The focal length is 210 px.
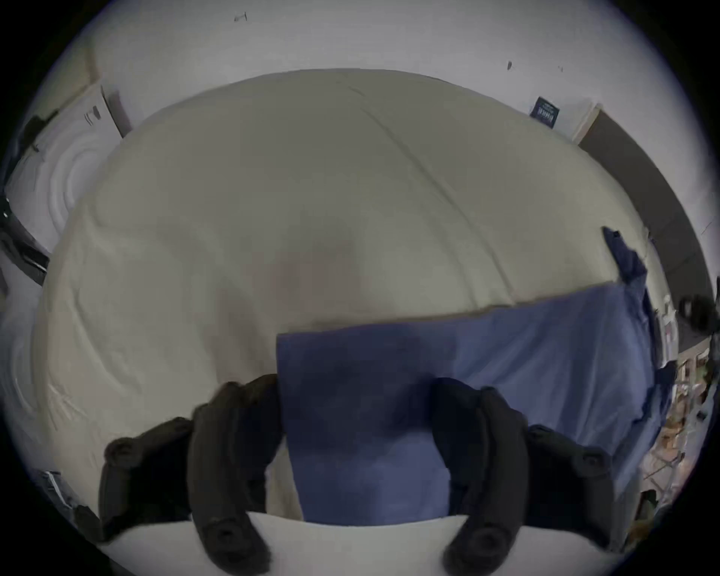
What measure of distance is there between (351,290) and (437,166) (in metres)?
0.169

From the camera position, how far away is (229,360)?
108 mm

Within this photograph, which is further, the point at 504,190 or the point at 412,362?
the point at 504,190

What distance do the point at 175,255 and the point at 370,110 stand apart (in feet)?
1.095

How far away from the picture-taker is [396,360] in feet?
0.429

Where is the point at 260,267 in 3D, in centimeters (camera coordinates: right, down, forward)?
(-6.7, -1.5, 13.4)

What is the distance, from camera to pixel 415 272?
0.136m

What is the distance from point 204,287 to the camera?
12.7 cm

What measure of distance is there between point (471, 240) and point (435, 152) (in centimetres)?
13.4

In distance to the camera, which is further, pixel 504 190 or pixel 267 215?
pixel 504 190

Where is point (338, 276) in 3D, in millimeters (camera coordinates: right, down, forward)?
(-14, -8, 133)

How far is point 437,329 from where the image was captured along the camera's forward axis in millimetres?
141

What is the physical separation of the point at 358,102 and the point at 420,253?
1.074ft

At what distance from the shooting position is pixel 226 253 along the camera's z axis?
13.8 centimetres

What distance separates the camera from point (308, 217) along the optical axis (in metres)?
0.153

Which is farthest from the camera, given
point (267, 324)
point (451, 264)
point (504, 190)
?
point (504, 190)

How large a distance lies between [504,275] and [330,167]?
17.9cm

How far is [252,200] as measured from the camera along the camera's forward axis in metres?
0.161

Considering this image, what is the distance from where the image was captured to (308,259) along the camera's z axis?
0.137 metres

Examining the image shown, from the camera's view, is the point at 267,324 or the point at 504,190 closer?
the point at 267,324

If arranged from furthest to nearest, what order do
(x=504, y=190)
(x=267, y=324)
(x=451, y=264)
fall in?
(x=504, y=190) → (x=451, y=264) → (x=267, y=324)

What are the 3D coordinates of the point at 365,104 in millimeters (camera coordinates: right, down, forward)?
(8, -312, 271)

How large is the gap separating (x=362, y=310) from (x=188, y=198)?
22.1 centimetres
